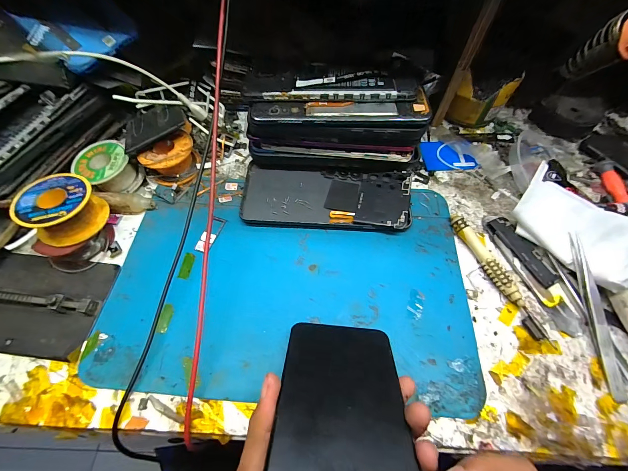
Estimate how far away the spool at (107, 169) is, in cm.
28.6
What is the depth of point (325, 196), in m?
0.272
